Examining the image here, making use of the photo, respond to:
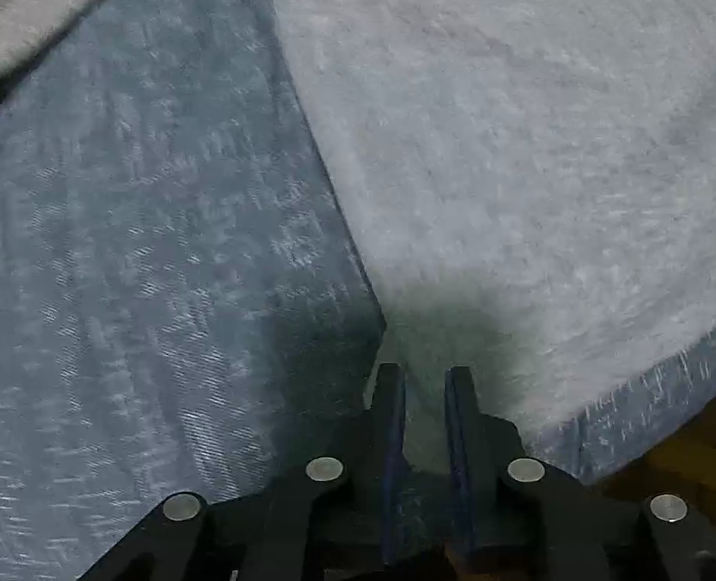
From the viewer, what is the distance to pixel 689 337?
192 millimetres

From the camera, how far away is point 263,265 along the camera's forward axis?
18.7 cm

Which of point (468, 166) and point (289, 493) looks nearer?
point (289, 493)

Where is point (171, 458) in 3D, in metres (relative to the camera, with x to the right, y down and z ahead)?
(-0.077, 0.069, 0.170)

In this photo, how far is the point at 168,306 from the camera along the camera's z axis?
0.180m

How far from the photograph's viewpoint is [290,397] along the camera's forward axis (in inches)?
7.09

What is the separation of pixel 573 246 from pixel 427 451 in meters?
0.109

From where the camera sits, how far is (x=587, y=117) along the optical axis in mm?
195

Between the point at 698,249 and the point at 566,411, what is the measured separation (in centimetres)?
11.4

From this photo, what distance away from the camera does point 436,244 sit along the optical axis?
0.616ft

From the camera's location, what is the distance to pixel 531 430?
0.601 ft

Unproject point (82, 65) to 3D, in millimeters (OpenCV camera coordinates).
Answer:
(-147, -109, 188)

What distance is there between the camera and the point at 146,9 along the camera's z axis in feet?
0.641

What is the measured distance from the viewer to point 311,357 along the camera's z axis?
18.4 cm

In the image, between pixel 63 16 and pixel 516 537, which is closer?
pixel 516 537

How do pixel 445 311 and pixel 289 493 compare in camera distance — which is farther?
pixel 445 311

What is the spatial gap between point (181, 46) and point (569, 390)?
245mm

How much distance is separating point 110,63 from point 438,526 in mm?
264

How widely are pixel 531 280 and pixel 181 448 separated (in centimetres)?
16.2

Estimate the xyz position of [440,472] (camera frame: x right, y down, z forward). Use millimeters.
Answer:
(32, 75, 178)

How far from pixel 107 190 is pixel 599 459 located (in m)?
0.255
